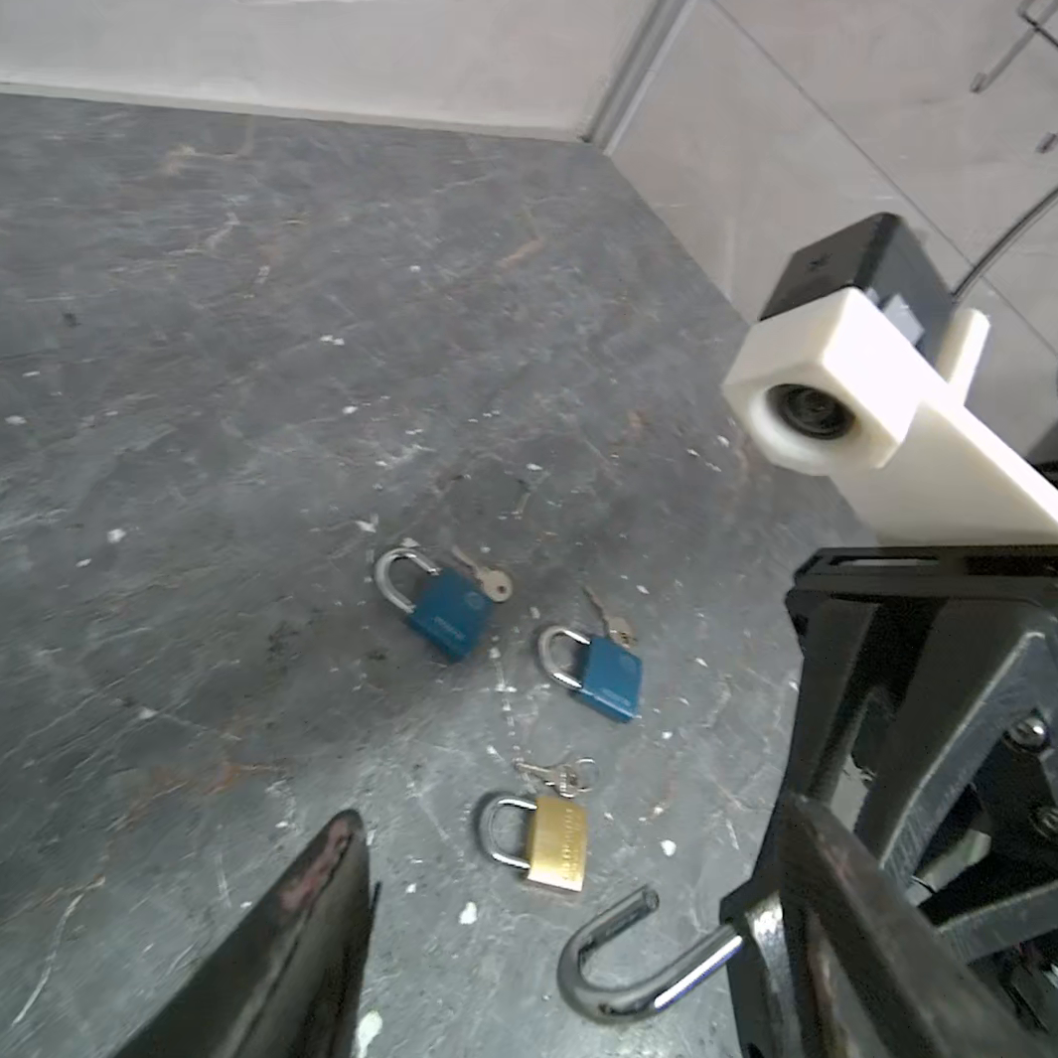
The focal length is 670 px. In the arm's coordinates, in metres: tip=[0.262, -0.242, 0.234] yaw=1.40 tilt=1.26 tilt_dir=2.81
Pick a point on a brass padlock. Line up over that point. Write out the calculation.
Brass padlock: at (556, 846)
Going straight down, the gripper lands at: (295, 1036)
Gap right in the image ≈ 0.098 m
Gap up in the image ≈ 0.067 m
Image right, in the arm's axes = (cos(yaw), sin(yaw)) = (cos(1.40), sin(1.40)) = (0.170, 0.985)
Image up, in the arm's axes = (-sin(yaw), cos(yaw)) = (-0.985, 0.170)
Move = gap right × image right + gap up × image up = 0.098 × (0.170, 0.985) + 0.067 × (-0.985, 0.170) = (-0.049, 0.108) m
Goal = tip + move = (0.262, -0.242) + (-0.049, 0.108) = (0.213, -0.134) m
Distance to move = √((-0.049)² + 0.108²) = 0.119 m
Lined up before the move (within 0.02 m)? 0.119 ≥ 0.02, so no
